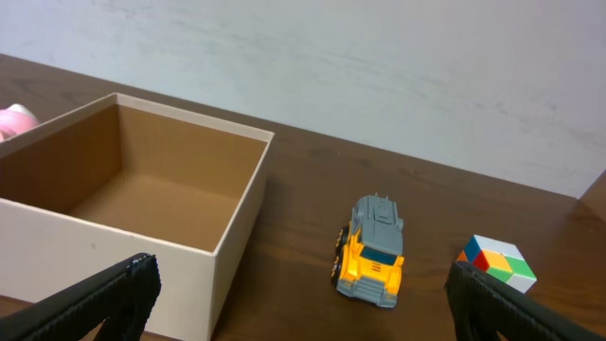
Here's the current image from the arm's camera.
With y pointing up, when moving the mouse from the colourful puzzle cube at pixel x=493, y=255 to the pink toy, is the vertical offset negative or positive?
positive
If the pink toy stays put and the colourful puzzle cube at pixel x=493, y=255 is nudged so they separate, which way is the colourful puzzle cube at pixel x=493, y=255 nudged, right or left, as the camera sees it?
right
Camera's-eye view: which sideways move, right or left, would carry the gripper clear of the colourful puzzle cube at pixel x=493, y=255?
left
I want a half-size crop that includes the pink toy. Which half do I discard, right or left?
right
